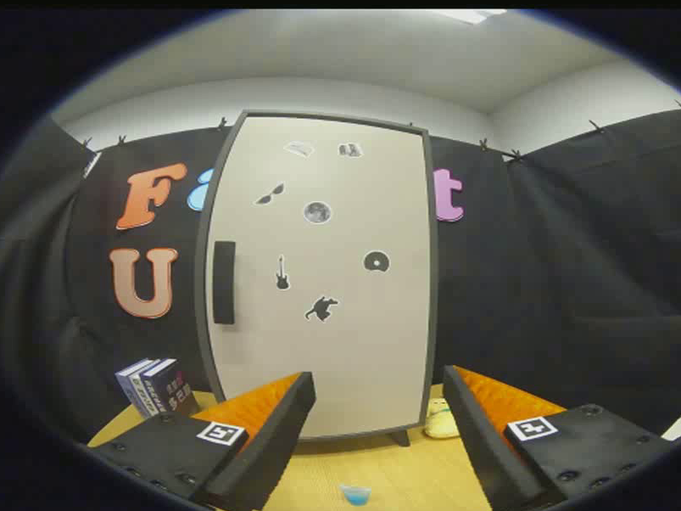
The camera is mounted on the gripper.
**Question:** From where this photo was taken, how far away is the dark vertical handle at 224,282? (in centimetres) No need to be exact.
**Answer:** 36 cm.

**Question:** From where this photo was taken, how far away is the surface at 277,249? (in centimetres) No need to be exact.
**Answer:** 42 cm.

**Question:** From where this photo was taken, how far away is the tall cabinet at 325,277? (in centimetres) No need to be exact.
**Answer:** 43 cm.

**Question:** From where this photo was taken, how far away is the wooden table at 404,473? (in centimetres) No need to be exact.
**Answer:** 38 cm.

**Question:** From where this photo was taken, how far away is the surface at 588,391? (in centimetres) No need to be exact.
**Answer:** 65 cm.

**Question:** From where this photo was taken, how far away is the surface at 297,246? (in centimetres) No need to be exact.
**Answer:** 42 cm.

